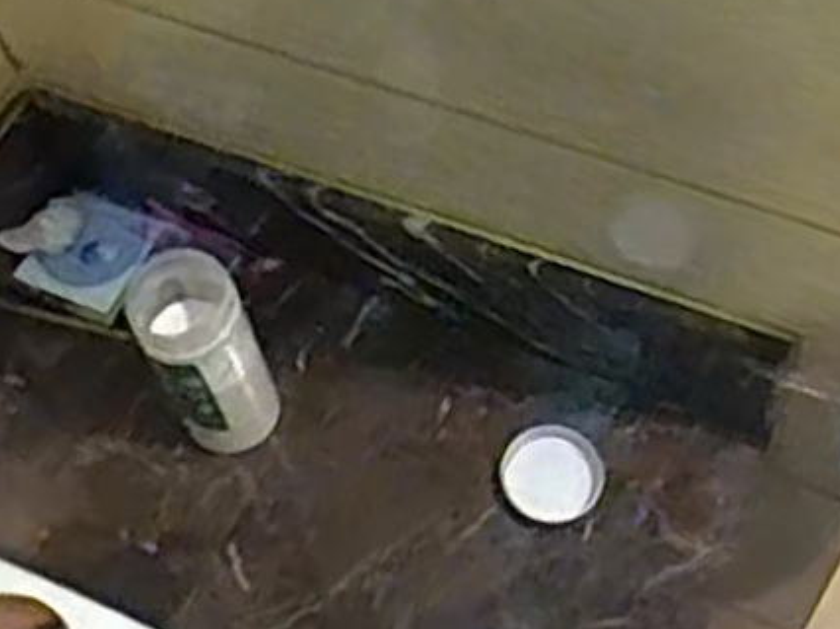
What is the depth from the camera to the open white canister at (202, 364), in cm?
76.9
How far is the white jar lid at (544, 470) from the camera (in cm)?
78.9
